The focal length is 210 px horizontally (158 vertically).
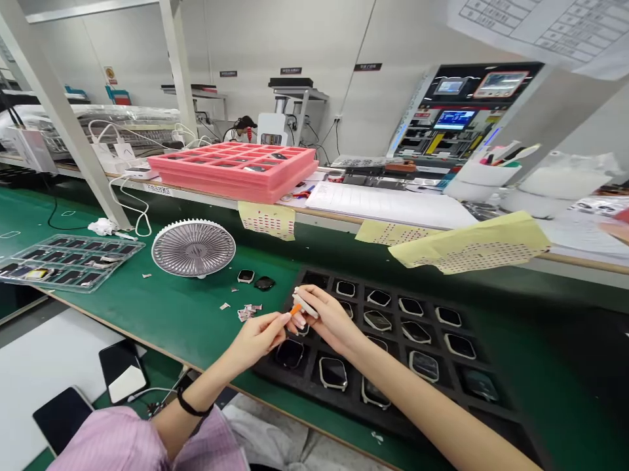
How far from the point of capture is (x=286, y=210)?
0.444m

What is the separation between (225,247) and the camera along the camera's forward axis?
415 millimetres

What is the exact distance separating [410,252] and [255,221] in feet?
1.076

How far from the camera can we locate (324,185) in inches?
22.48

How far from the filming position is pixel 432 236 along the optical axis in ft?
1.411

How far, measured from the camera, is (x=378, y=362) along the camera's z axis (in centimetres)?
28.7

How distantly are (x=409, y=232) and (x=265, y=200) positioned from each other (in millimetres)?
277

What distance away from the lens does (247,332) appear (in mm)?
272

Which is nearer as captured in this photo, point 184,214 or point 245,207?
point 245,207

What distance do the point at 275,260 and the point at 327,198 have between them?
27.7cm

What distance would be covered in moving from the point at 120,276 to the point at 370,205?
2.069 ft

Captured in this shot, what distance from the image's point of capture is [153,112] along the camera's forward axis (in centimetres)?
63.8

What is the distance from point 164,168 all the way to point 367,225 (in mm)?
473

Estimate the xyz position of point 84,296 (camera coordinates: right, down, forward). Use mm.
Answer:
(-502, 183, 345)

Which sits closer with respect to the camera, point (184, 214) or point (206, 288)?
point (206, 288)

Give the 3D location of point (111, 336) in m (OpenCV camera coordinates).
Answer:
(-0.563, 0.385, 0.458)

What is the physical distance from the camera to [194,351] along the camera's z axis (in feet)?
1.080

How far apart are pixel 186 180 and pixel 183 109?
0.522 m

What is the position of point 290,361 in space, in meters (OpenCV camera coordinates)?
(-0.038, 0.267, 0.333)

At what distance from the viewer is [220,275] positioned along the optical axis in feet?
1.632
